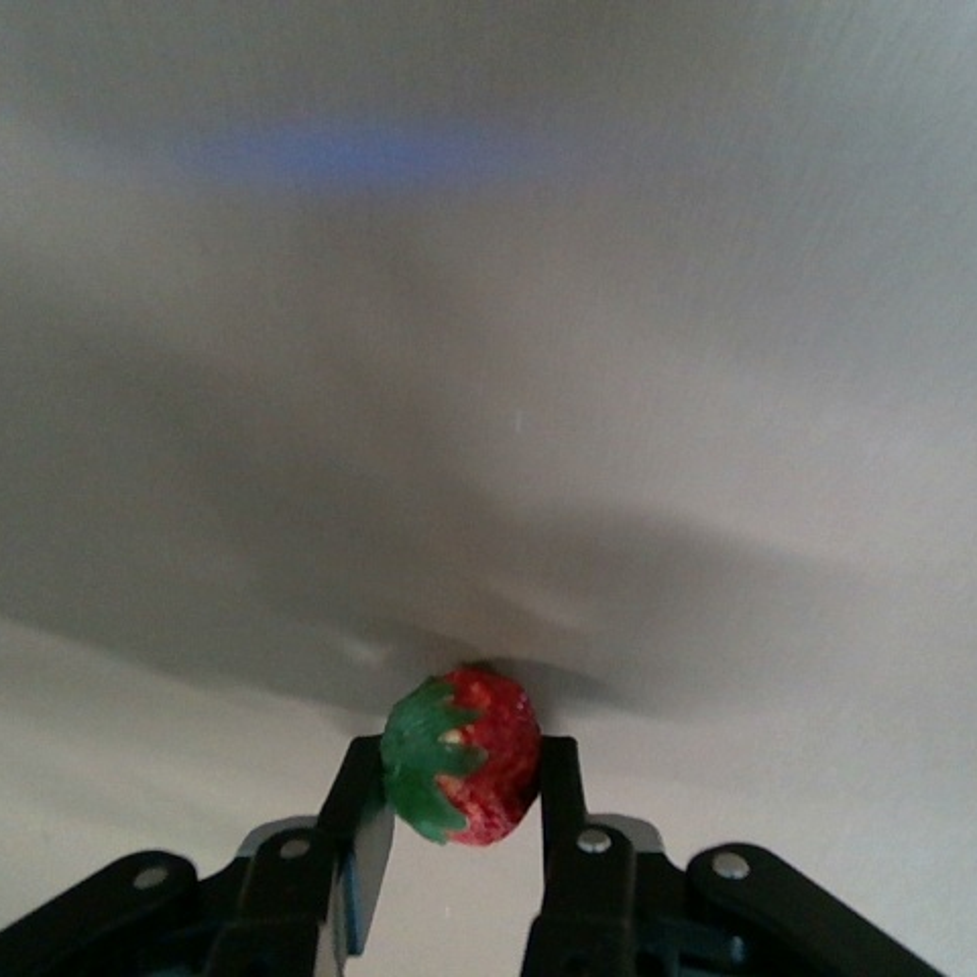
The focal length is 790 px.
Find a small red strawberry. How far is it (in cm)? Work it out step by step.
Pixel: (463, 737)
Edge pixels: (461, 668), (461, 841)
Apparent size = 841 - 668 = 173 px
Physical size: about 3.2 cm
Distance from the camera = focal length * physical size / apparent size = 790 * 3.2 / 173 = 14.6 cm
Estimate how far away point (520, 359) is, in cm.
11.8
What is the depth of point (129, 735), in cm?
18.3
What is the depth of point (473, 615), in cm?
15.1
